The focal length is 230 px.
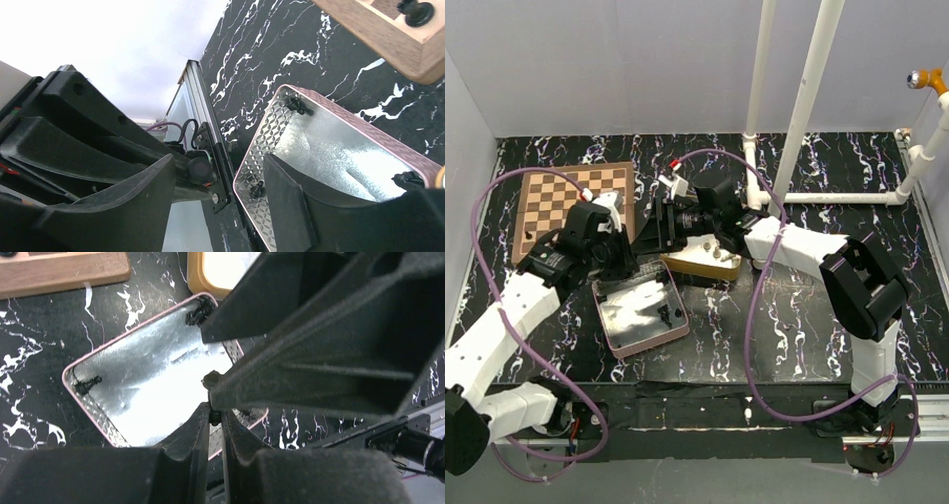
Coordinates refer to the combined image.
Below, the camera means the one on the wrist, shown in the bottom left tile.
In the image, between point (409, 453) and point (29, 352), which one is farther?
point (409, 453)

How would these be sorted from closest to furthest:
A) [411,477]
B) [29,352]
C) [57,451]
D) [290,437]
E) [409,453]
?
[57,451], [29,352], [290,437], [409,453], [411,477]

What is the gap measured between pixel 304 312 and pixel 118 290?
235 millimetres

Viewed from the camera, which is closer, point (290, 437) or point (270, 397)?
point (270, 397)

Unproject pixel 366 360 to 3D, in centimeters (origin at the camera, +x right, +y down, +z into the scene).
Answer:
(6.0, -0.8, 9.1)

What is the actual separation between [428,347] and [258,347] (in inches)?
2.31

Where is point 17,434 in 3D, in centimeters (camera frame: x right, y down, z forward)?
(-21.6, 5.8, 24.0)

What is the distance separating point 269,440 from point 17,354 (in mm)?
341

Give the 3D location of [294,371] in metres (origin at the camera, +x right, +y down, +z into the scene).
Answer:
(0.032, -0.004, 0.095)

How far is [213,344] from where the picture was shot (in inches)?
11.76

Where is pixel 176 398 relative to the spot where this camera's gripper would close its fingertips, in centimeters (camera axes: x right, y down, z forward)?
(-5.2, 0.6, 14.4)

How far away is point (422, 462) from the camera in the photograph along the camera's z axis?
0.430 metres

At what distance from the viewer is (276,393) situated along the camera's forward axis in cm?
10.2

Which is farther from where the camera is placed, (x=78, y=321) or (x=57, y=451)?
(x=78, y=321)

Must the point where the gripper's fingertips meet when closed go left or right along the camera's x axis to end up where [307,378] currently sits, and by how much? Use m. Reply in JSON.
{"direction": "right", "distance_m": 0.041}

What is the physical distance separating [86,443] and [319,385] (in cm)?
27.2

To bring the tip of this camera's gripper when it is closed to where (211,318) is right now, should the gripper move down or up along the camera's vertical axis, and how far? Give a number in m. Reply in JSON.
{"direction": "up", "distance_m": 0.057}

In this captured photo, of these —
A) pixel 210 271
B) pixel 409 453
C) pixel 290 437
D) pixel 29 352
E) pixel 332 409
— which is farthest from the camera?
pixel 409 453

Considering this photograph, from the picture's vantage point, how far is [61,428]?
0.255 metres

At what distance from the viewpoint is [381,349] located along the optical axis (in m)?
0.092

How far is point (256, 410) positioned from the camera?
0.312m

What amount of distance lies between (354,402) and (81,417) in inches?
10.76

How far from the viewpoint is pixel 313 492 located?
0.098 feet

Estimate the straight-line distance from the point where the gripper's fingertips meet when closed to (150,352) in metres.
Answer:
0.155

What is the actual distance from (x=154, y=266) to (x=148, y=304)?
0.145 ft

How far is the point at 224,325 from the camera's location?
0.148 meters

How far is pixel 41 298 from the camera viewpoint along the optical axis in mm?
229
